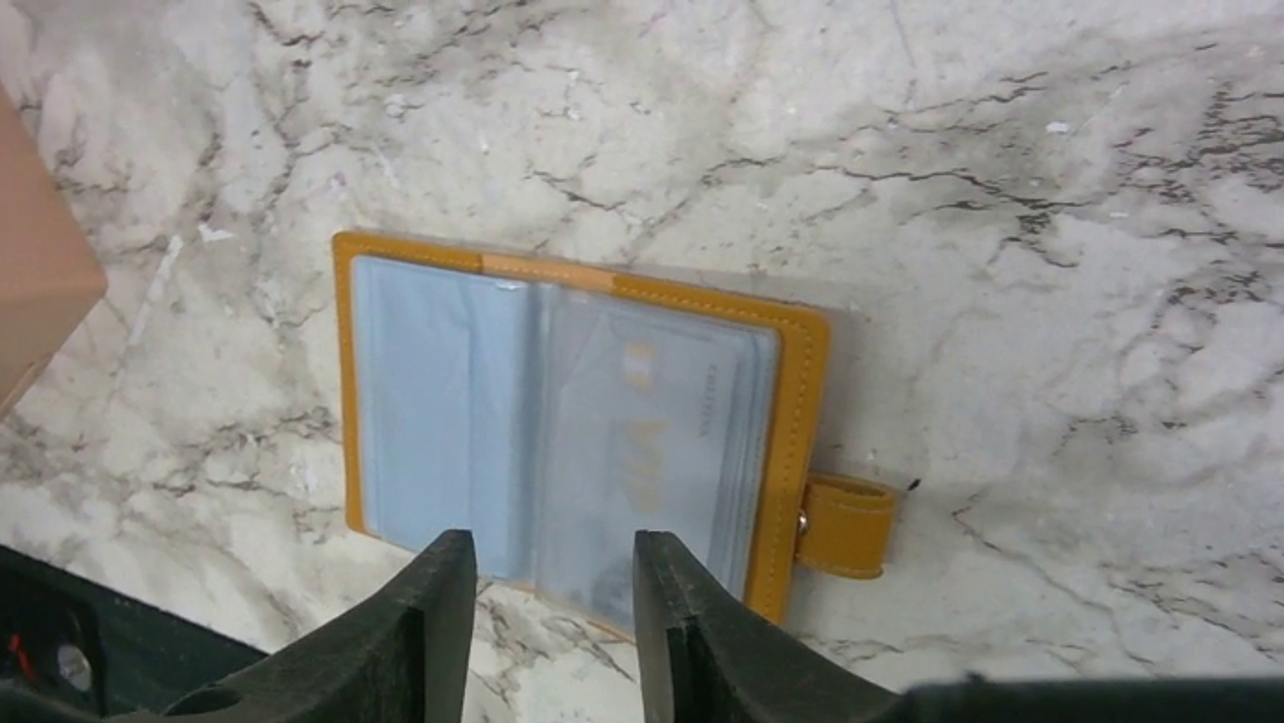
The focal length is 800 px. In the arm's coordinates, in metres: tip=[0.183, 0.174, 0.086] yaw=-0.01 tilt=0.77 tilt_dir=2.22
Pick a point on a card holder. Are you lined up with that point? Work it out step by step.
Card holder: pixel (583, 401)
Going straight down, the gripper lands at: (684, 462)
Offset right in the picture ≈ -0.031 m
Offset up in the picture ≈ 0.011 m
Picture right, in the arm's axes = (cos(yaw), sin(yaw)) = (cos(-0.01), sin(-0.01)) = (1.000, -0.010)
Picture up, in the arm's axes = (-sin(yaw), cos(yaw)) = (0.010, 1.000)
Move = offset right * picture right + offset up * picture up = -0.031 * (1.000, -0.010) + 0.011 * (0.010, 1.000) = (-0.031, 0.011) m
New position = tip + move = (0.183, 0.174) + (-0.031, 0.011) = (0.152, 0.185) m
Distance to move = sqrt((-0.031)^2 + 0.011^2) = 0.033 m
Lined up (within 0.02 m)? 0.033 >= 0.02, so no
